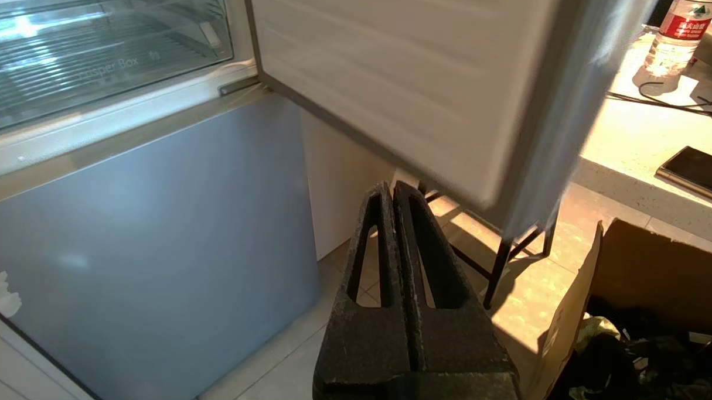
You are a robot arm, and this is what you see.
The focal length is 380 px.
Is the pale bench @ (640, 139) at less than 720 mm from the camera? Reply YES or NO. YES
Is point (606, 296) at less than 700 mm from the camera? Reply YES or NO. NO
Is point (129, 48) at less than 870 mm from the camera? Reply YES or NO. YES
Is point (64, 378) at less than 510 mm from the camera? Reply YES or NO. NO
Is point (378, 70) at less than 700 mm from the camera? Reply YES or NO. YES
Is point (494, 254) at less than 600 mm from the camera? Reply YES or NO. NO
